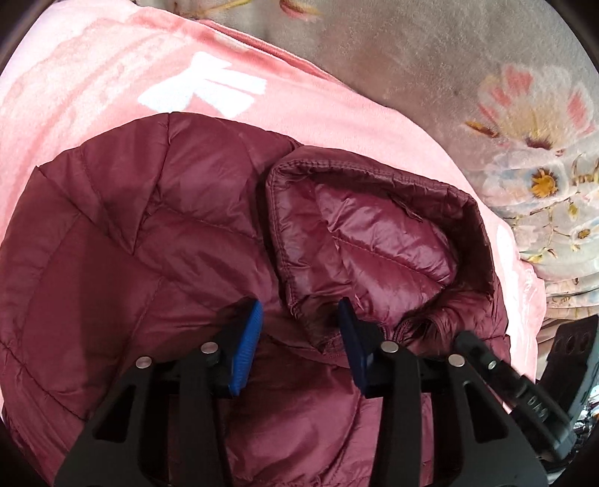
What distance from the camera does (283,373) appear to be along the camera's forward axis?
0.10 meters

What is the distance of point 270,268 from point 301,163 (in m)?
0.06

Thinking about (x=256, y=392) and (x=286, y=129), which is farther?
(x=286, y=129)

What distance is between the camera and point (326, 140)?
0.601 ft

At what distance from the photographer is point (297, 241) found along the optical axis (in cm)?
11.7

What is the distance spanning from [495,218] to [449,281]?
31.0 cm

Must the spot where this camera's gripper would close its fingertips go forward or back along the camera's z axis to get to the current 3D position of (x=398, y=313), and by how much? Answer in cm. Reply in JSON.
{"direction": "forward", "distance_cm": 2.7}

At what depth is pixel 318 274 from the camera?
119mm

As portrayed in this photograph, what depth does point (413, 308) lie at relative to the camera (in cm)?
16.5

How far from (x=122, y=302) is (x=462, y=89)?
33.3 centimetres

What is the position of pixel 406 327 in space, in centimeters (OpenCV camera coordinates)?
(8.2, 6.5, 15.4)

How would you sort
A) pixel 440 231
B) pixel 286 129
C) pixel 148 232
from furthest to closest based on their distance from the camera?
1. pixel 440 231
2. pixel 286 129
3. pixel 148 232

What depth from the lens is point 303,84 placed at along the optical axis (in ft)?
0.68

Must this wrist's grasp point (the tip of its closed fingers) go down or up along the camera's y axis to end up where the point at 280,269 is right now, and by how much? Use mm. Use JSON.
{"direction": "up", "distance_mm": 21}

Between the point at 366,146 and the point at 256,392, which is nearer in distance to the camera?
the point at 256,392

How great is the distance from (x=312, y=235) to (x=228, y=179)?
0.180 feet

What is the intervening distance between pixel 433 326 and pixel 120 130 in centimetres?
26.1

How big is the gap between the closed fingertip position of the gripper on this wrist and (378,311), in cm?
6.0

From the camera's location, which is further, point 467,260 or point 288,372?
point 467,260

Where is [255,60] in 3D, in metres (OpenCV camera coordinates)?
(-0.047, -0.194, 0.185)

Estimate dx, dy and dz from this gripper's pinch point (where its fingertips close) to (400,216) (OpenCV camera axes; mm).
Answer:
(82, -56, 43)

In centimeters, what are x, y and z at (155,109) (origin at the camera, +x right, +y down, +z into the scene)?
(-10.7, -9.9, 12.5)

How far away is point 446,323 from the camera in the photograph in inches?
6.06

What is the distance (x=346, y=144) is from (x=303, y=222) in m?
0.11

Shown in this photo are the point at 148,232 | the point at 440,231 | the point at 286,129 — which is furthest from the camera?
the point at 440,231

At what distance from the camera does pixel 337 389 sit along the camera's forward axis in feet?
0.36

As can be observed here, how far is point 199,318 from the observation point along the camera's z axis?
9.6 cm
